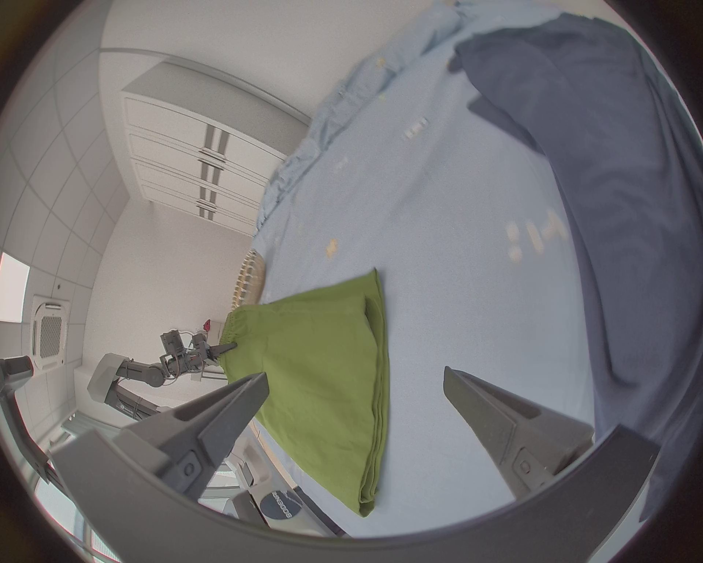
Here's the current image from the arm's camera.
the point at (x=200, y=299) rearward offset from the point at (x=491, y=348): 269.9 cm
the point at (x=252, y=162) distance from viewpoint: 125.8 cm
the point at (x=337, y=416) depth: 20.0 cm
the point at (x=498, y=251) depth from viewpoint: 12.9 cm
